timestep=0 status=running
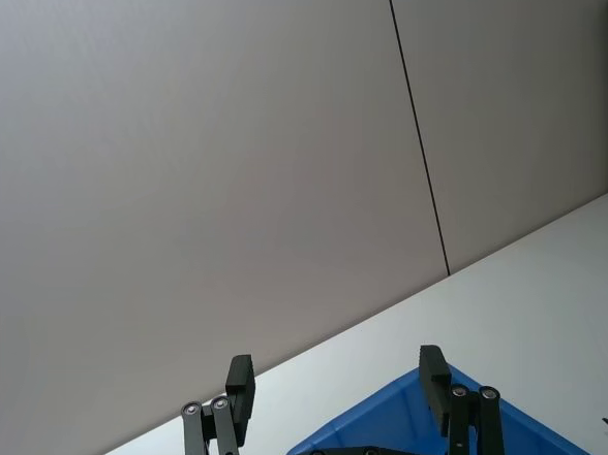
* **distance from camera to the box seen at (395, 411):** 371 mm
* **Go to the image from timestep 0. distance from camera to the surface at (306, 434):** 450 mm
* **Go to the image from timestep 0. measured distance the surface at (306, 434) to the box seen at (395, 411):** 129 mm
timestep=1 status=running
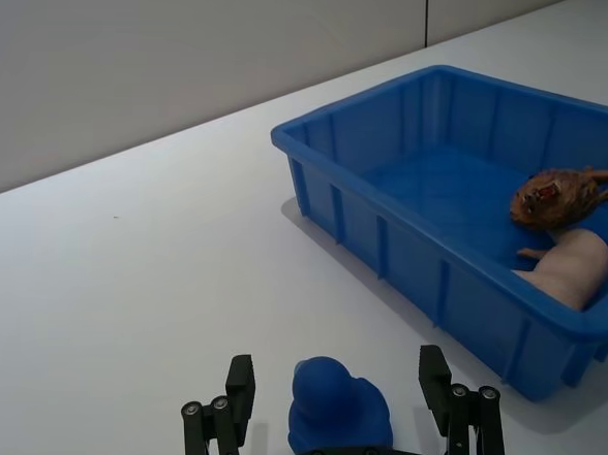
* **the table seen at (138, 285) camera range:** 284 mm
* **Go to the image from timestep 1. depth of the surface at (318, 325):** 241 mm
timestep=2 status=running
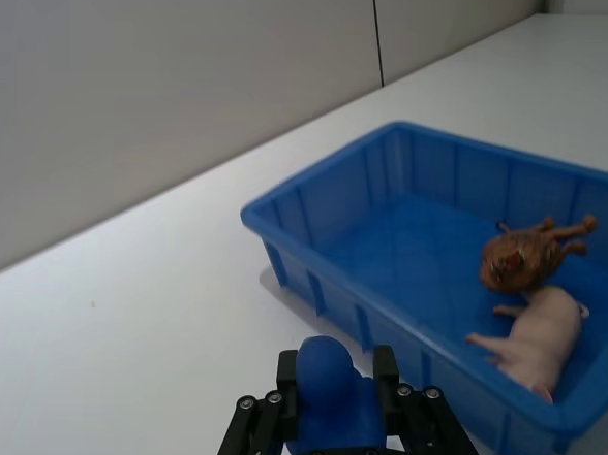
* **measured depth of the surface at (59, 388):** 285 mm
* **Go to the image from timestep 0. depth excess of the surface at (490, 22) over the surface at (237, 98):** 114 mm
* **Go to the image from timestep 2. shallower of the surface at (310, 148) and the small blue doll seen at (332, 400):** the small blue doll seen at (332, 400)
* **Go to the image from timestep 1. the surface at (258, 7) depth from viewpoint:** 482 mm
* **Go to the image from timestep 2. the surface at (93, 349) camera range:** 309 mm
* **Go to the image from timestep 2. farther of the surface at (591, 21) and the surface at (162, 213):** the surface at (591, 21)
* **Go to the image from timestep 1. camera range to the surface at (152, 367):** 231 mm
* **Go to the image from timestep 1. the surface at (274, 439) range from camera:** 194 mm
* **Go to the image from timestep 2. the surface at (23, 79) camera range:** 388 mm
